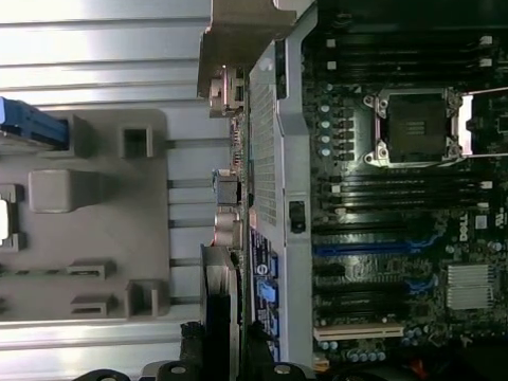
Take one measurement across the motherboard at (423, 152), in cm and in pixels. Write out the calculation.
Physical size ≈ 30.6 cm
Edge pixels: (423, 34), (423, 345)
Size in the image = 345 - 34 = 311 px
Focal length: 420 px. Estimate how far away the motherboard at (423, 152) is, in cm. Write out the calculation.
Distance from the camera = focal length * physical size / size in the image = 420 * 30.6 / 311 = 41.3 cm
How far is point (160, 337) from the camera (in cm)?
43.0
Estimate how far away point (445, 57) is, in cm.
39.6
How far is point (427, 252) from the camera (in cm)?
41.2
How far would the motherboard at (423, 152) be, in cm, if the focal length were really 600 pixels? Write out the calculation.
Distance from the camera = focal length * physical size / size in the image = 600 * 30.6 / 311 = 59.0 cm
